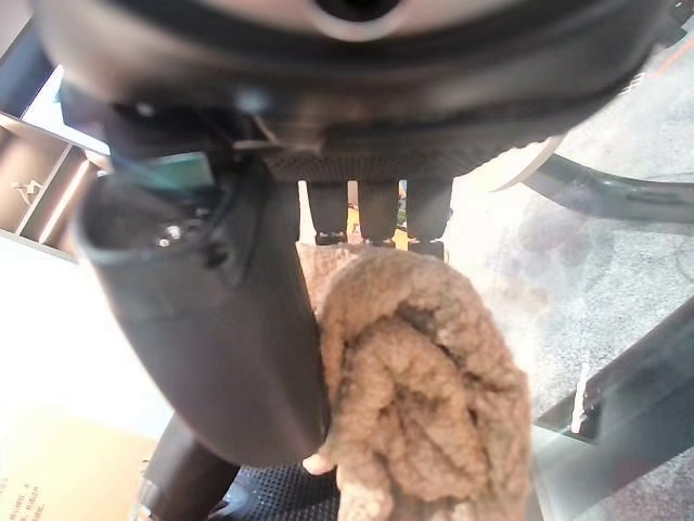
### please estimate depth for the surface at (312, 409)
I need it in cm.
7.7 cm

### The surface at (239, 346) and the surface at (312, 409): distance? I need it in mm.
27 mm

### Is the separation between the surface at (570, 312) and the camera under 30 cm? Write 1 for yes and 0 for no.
0

